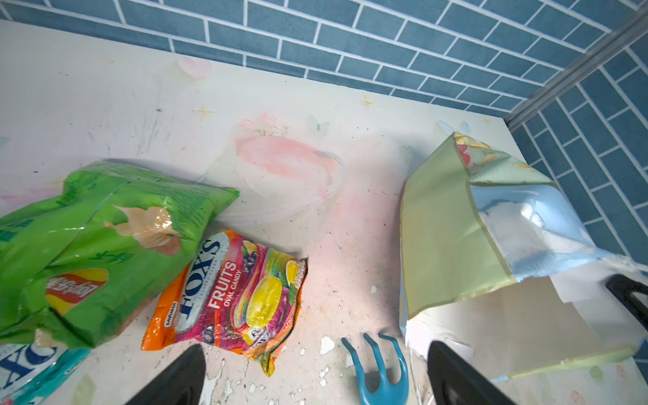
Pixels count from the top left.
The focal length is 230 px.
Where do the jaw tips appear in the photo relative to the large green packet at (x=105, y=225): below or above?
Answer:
below
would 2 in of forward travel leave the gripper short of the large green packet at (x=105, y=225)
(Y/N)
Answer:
Y
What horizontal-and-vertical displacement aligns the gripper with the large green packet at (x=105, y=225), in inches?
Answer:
6.2 left, then 0.3 up
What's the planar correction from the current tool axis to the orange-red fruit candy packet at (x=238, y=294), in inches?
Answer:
2.9 left, then 2.9 down
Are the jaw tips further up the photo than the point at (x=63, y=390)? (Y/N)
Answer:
Y
